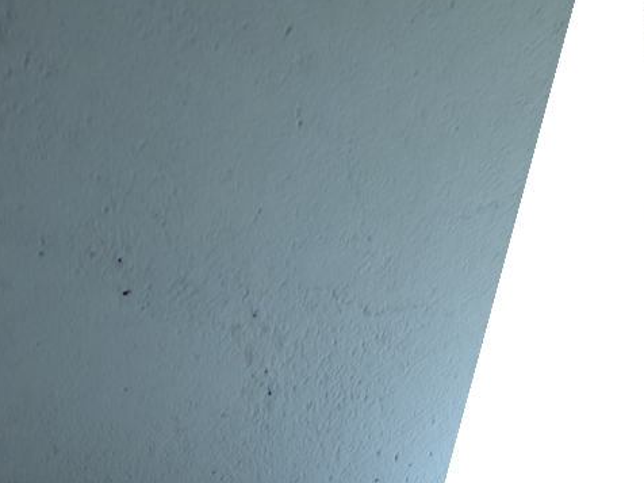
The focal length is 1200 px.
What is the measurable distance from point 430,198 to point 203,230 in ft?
1.32

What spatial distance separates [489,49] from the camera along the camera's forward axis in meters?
1.94

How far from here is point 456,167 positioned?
208cm

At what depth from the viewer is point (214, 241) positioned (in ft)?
6.60

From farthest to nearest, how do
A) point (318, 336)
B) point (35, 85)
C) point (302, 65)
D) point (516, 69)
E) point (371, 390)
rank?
point (371, 390) → point (318, 336) → point (516, 69) → point (302, 65) → point (35, 85)

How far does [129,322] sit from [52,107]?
1.46 feet

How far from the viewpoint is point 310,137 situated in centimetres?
194

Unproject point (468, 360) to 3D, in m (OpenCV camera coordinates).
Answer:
(0.30, 0.24, 2.41)

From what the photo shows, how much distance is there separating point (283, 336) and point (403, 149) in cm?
43

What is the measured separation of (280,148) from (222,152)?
94 millimetres

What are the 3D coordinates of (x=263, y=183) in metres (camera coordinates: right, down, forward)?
(-0.09, -0.09, 1.97)

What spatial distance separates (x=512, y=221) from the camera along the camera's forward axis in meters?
2.20

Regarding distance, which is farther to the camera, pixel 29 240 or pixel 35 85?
pixel 29 240

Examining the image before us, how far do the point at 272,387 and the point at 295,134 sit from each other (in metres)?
0.57

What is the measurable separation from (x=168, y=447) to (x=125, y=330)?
0.32m

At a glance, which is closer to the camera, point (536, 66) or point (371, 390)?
point (536, 66)

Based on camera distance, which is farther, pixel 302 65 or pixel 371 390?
pixel 371 390

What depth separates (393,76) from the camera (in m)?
1.92

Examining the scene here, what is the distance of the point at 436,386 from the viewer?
2.43 meters

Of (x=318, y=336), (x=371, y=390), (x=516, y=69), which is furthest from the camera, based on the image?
(x=371, y=390)

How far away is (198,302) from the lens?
2.08m

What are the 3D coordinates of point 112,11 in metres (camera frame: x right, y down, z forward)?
(-0.28, -0.31, 1.70)

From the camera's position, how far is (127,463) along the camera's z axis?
2273 mm
